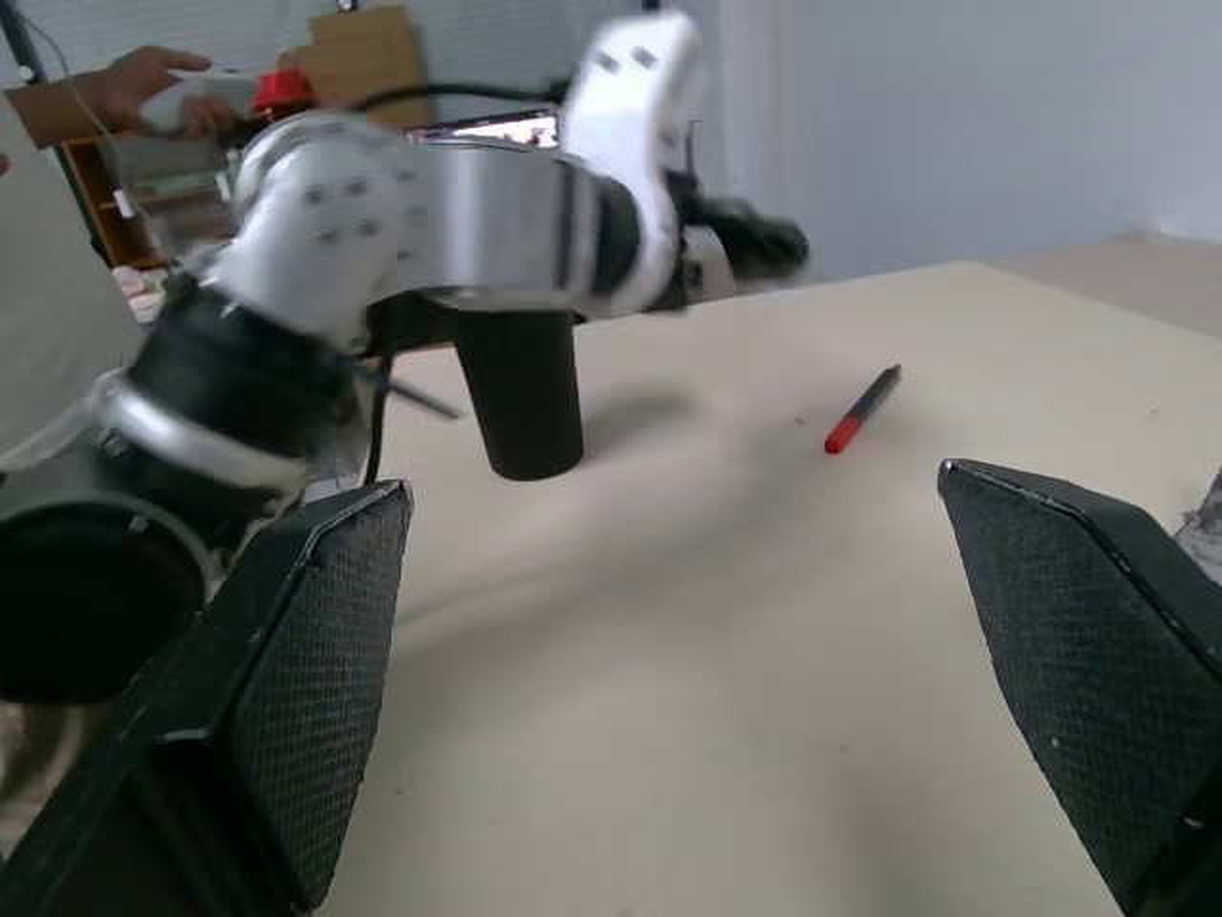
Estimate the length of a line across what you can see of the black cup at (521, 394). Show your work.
True span: about 6.4 cm
Edge pixels: (472, 399), (577, 389)
Span in the image = sqrt((577 - 472)^2 + (399 - 389)^2) = 105 px
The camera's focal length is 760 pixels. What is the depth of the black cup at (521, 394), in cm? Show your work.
Depth = focal length * true span / span in the image = 760 * 6.4 / 105 = 46.3 cm
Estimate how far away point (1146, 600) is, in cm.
6.4
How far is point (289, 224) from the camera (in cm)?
22.5
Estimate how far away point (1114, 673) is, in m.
0.067
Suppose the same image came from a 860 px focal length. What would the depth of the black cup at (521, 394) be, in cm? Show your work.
Depth = focal length * true span / span in the image = 860 * 6.4 / 105 = 52.4 cm
